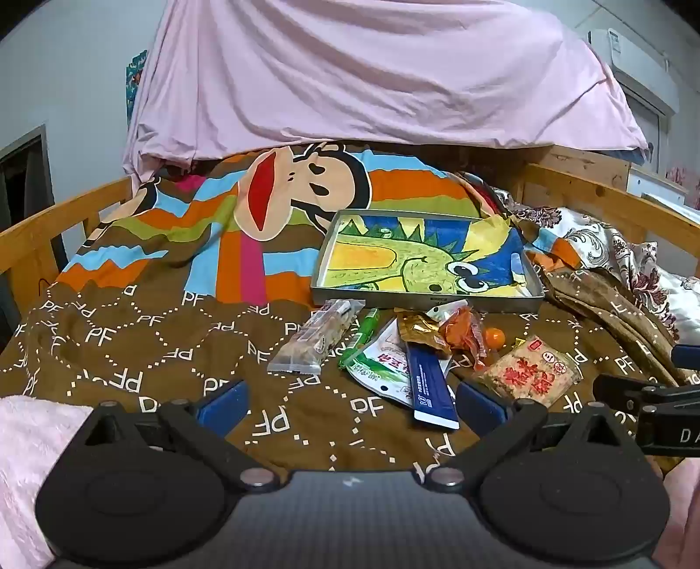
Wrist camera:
### Depth estimate for the surface at (609,257), please. I need it in inches.
approximately 18.3 inches

### I need to know which is nearer the camera, the surface at (176,227) or the surface at (334,465).
the surface at (334,465)

### depth of the surface at (559,105)
I need it in inches.
approximately 24.7 inches

### how far away is the surface at (320,181) from the camera in this shot
I need it in inches.
approximately 26.9 inches

### Say the depth of the surface at (432,333). I need it in inches.
approximately 15.0 inches

### Could you estimate how far the surface at (629,284) is from the camera? I need it in inches.
approximately 14.5 inches

### Tell me the distance between the surface at (559,105) and the surface at (334,465). I need it in inches.
approximately 38.2 inches

